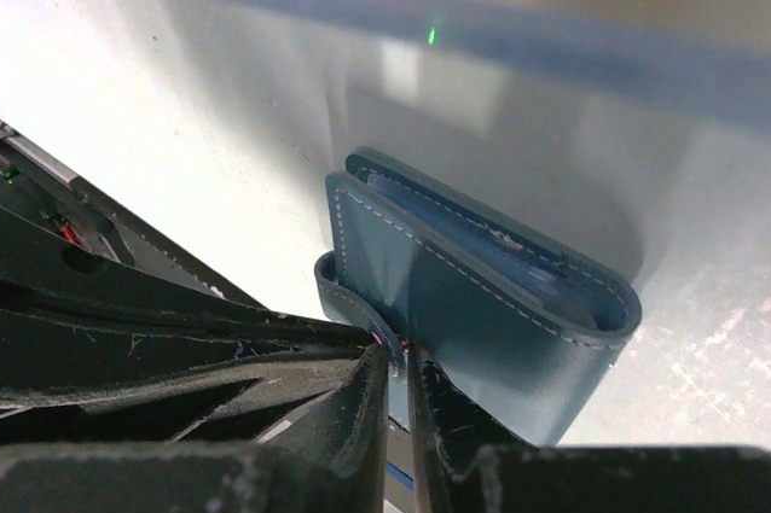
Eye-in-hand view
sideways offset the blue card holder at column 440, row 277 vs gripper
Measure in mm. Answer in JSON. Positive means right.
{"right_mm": 10}

